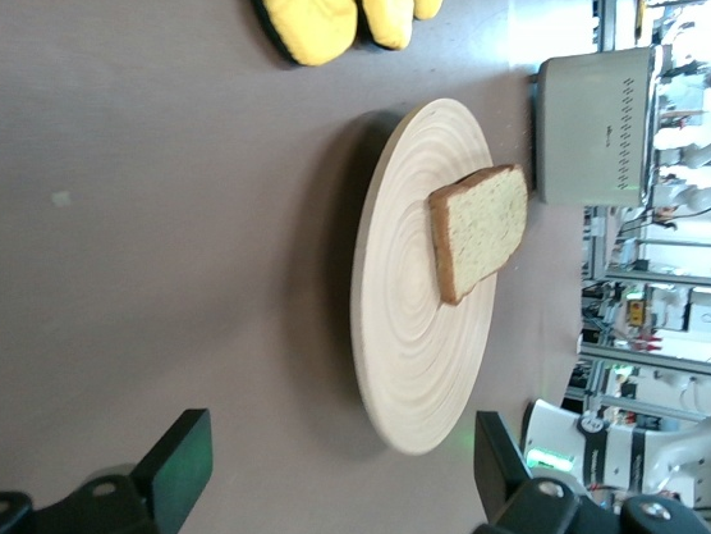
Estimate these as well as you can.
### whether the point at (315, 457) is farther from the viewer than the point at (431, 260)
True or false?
False

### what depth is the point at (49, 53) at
About 18.9 cm

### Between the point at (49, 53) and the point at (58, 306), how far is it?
About 9.8 cm

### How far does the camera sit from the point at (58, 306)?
About 20.1 cm

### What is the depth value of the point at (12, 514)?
About 10.4 cm

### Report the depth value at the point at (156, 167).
About 23.2 cm

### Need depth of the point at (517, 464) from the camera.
About 11.9 cm

